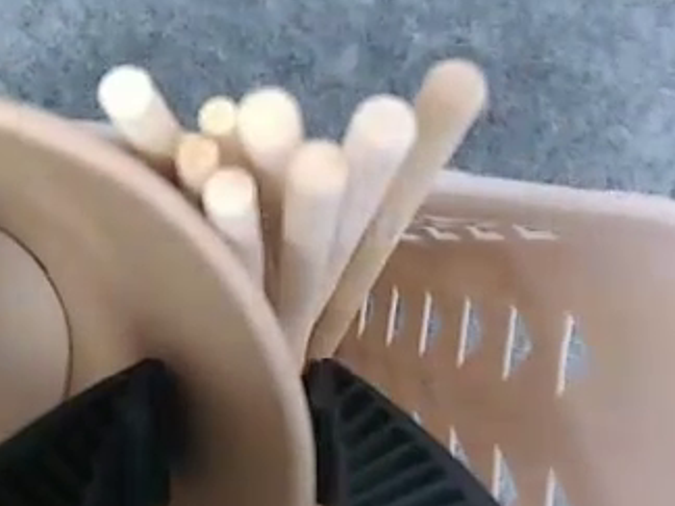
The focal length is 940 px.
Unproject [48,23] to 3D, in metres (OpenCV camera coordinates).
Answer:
(-0.077, -0.061, 0.245)

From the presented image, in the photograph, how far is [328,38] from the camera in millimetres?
272

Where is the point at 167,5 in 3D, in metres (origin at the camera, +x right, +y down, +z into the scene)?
(-0.047, -0.068, 0.255)

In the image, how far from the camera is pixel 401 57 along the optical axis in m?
0.280

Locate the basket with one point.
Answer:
(592,367)

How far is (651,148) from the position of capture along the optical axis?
313 mm

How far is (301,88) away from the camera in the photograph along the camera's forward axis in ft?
0.889

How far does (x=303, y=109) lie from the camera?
271 millimetres

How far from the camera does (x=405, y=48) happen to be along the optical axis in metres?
0.280

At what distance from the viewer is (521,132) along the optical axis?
29.7cm

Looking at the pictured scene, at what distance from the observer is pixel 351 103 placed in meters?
0.276

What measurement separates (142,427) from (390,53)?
0.183 m

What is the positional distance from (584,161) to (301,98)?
95 mm
